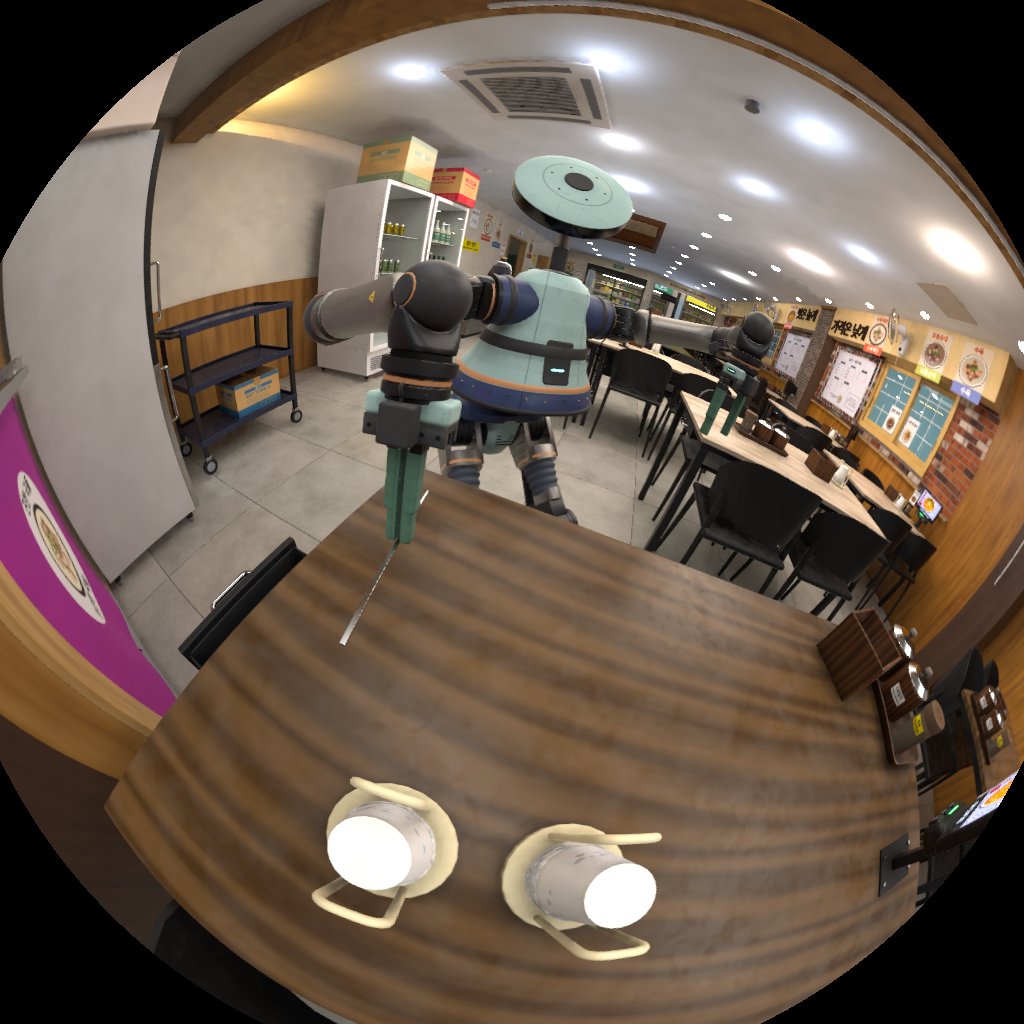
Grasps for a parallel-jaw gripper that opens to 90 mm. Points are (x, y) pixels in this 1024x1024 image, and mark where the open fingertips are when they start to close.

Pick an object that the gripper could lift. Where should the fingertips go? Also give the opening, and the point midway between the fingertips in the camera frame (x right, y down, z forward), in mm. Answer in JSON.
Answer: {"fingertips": [[543, 941], [659, 883]], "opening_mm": 86, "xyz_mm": [59, 254, 100]}

